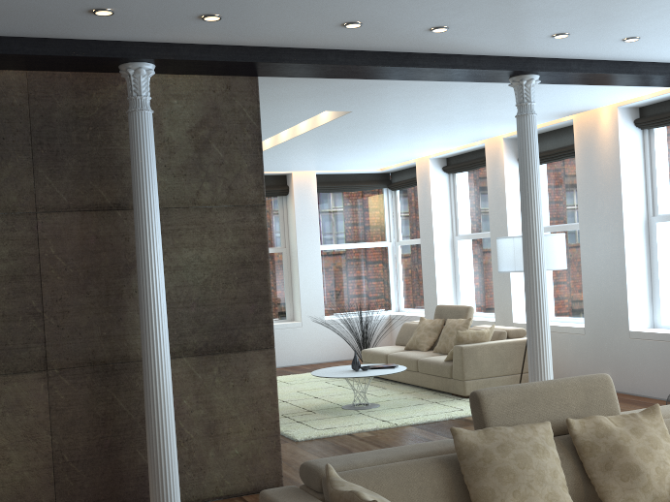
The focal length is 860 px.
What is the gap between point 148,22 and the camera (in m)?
4.90

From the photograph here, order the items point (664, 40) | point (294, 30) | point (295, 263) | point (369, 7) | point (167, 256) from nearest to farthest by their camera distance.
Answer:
point (369, 7)
point (294, 30)
point (167, 256)
point (664, 40)
point (295, 263)

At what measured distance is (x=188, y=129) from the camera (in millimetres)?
5820

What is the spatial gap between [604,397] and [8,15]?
12.0 feet

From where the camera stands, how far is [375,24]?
526 centimetres

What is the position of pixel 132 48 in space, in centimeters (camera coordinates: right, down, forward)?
(-124, -123, 526)

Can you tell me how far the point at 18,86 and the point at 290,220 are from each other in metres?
8.29

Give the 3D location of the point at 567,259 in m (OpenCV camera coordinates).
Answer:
(2.79, 0.10, 10.38)

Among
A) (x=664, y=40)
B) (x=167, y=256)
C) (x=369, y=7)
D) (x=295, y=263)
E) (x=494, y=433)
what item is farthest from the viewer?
(x=295, y=263)

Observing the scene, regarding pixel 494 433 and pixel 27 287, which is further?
pixel 27 287

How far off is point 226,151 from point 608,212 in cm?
492

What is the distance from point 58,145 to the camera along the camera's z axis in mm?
5476

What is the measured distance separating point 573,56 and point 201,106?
2.80m

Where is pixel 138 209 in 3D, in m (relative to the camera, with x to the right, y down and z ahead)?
(-1.24, -0.26, 5.39)

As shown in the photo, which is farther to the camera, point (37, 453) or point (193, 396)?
point (193, 396)

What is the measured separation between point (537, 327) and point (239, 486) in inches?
99.6

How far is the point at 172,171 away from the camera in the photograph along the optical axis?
18.9ft

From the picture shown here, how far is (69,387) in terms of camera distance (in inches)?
214

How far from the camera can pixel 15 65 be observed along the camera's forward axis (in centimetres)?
523

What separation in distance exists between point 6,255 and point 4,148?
26.2 inches

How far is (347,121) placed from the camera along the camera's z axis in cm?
882

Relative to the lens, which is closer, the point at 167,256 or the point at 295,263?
the point at 167,256

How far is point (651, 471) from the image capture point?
3836 mm
